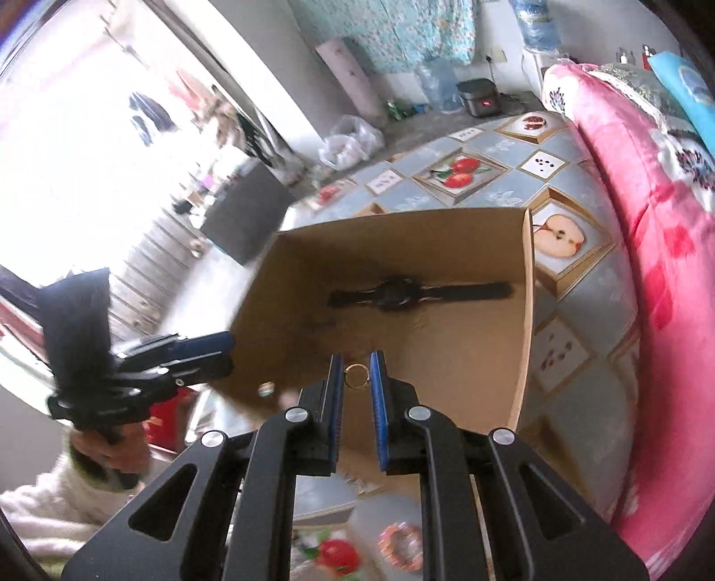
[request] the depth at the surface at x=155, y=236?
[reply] 1965 mm
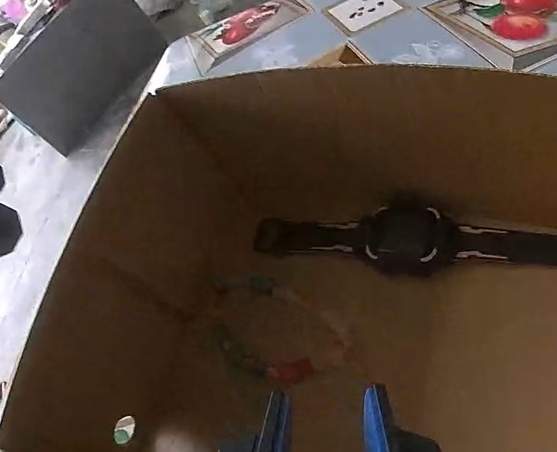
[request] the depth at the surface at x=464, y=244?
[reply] 241 mm
